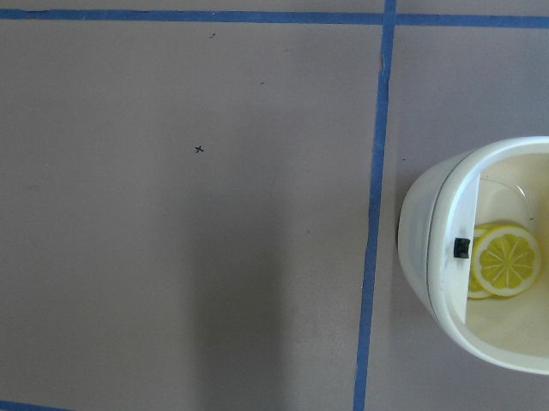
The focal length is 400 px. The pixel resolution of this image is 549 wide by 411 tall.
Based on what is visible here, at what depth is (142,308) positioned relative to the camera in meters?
0.390

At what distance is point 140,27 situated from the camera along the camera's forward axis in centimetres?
37.9

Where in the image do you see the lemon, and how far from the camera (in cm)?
(508, 260), 34.3 cm

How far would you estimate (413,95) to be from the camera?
355mm

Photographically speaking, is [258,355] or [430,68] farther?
[258,355]

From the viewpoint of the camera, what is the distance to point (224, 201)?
0.378 metres

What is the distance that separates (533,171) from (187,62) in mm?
321

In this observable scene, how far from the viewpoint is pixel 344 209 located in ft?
1.200

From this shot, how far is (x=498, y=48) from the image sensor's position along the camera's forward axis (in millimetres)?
345

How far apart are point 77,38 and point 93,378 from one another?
0.340m

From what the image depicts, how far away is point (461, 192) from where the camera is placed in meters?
0.222

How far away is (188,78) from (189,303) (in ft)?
0.710

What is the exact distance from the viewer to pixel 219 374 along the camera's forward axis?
0.385 m

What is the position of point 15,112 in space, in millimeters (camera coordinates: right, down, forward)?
(-262, -92, 397)

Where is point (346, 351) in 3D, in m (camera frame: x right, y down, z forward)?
(0.066, 0.138, 0.370)

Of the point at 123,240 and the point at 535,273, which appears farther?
the point at 123,240

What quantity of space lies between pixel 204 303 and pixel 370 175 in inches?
7.81
